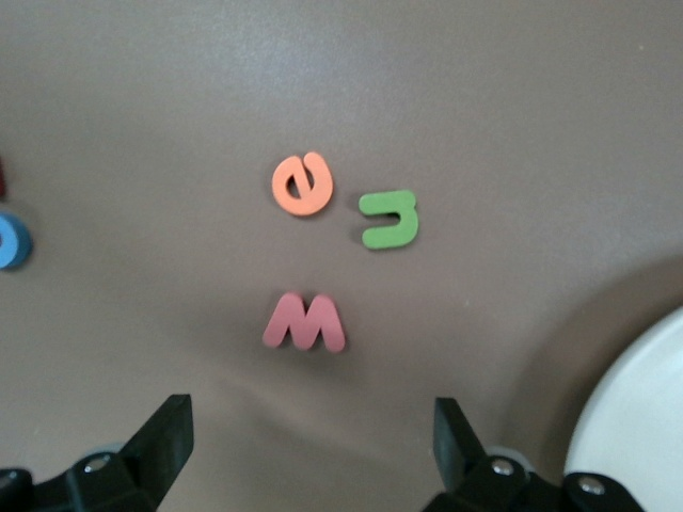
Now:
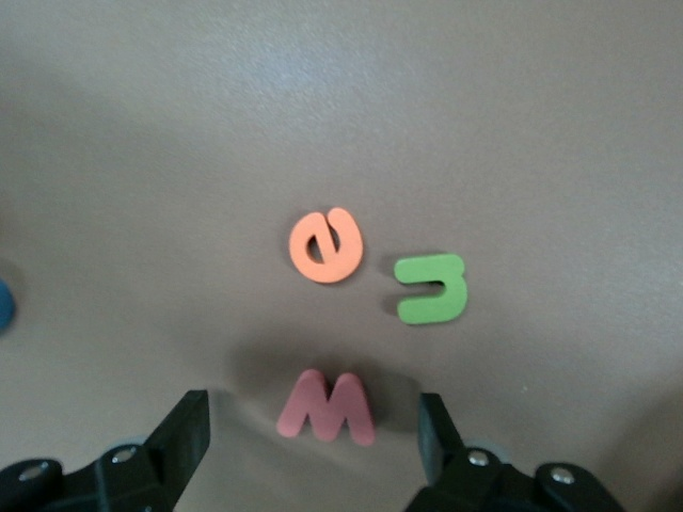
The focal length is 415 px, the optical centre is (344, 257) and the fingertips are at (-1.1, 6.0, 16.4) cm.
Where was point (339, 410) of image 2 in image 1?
[315, 324]
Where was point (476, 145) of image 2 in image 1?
[425, 102]
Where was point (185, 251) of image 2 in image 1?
[182, 193]
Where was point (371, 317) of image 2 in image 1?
[340, 244]
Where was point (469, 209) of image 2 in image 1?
[420, 154]
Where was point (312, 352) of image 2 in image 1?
[291, 276]
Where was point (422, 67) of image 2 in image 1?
[380, 36]
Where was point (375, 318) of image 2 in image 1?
[343, 245]
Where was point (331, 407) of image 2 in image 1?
[308, 321]
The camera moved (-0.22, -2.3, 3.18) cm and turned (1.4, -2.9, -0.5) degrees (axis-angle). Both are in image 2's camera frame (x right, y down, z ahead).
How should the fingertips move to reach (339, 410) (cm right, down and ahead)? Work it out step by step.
Match in image 1: (315, 324)
Lens distortion: small
Corrected for the turn = (315, 324) rotated by (-1.4, 2.9, 0.5) degrees = (335, 334)
Shift in y = 334 − 410 = -76 px
Pixels from centre = 334 − 257 = 77 px
Depth = (focal length × move down − pixels from centre × move ahead) ÷ shift = (415 × (-2.3) − 77 × 3.18) ÷ (-76) = (-954.5 − 244.86) ÷ (-76) = -1199.36 ÷ (-76) = 15.8 cm
Right of the camera = (x − centre x) × depth ÷ focal length = (339 − 344) × 15.8 ÷ 415 = -0.2 cm
Down from the camera = (y − centre y) × depth ÷ focal length = (410 − 257) × 15.8 ÷ 415 = 5.8 cm
From the fingertips = (right, down, depth) − fingertips = (-0.2, 5.8, 15.8) − (-1.1, 6.0, 16.4) = (0.9, -0.2, -0.6) cm
Between the fingers? yes
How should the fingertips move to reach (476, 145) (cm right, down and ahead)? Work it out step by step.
Match in image 1: (425, 102)
Lens distortion: small
Corrected for the turn = (425, 102) rotated by (-1.4, 2.9, 0.5) degrees = (448, 113)
Shift in y = 113 − 145 = -32 px
Pixels from centre = 113 − 257 = -144 px
Depth = (focal length × move down − pixels from centre × move ahead) ÷ shift = (415 × (-2.3) − (-144) × 3.18) ÷ (-32) = (-954.5 − (-457.92)) ÷ (-32) = -496.58 ÷ (-32) = 15.5 cm
Right of the camera = (x − centre x) × depth ÷ focal length = (476 − 344) × 15.5 ÷ 415 = 4.9 cm
Down from the camera = (y − centre y) × depth ÷ focal length = (145 − 257) × 15.5 ÷ 415 = -4.2 cm
From the fingertips = (right, down, depth) − fingertips = (4.9, -4.2, 15.5) − (-1.1, 6.0, 16.4) = (6.0, -10.2, -0.9) cm
Between the fingers? no
